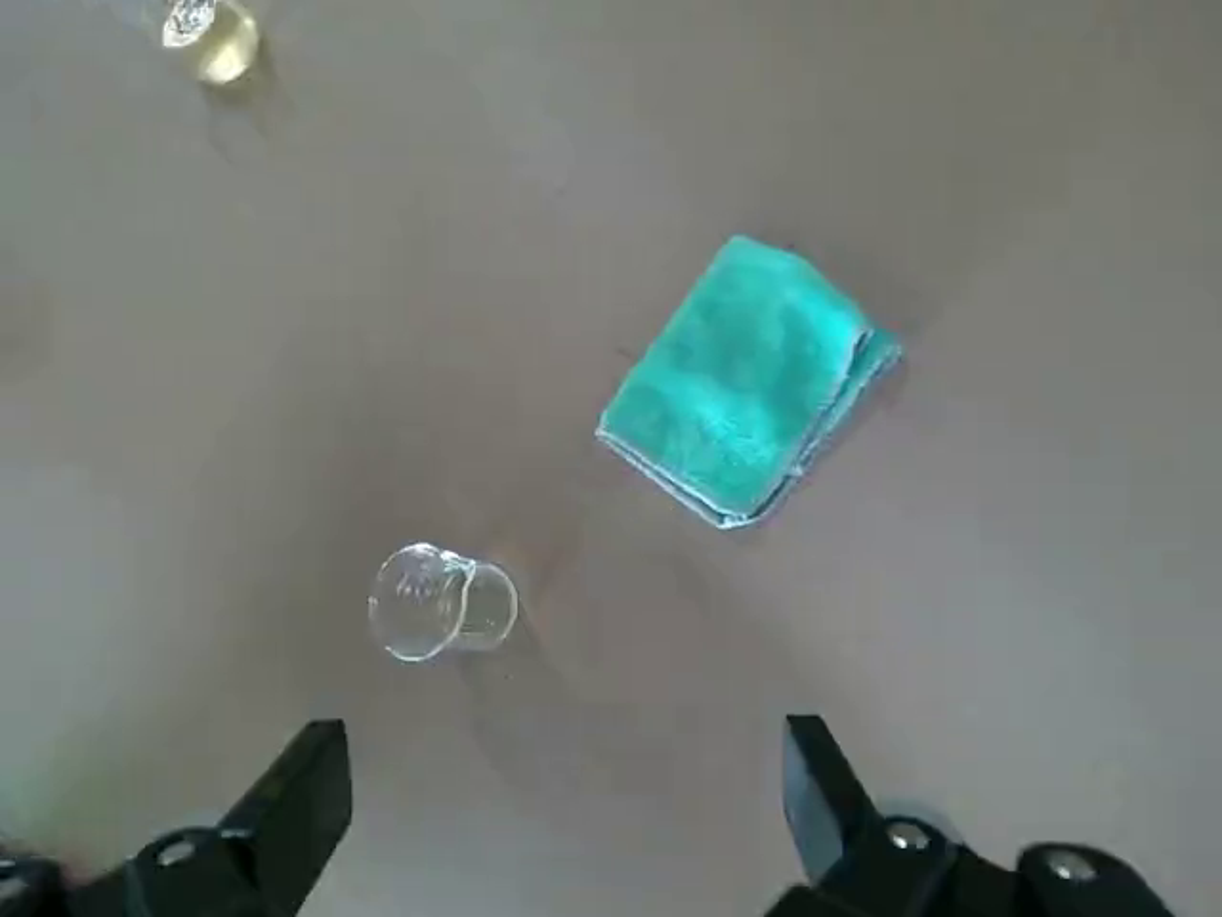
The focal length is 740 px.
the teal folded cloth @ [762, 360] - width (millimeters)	115
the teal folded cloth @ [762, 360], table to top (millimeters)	31
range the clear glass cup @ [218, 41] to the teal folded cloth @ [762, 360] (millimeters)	524
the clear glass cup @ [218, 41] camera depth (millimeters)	593
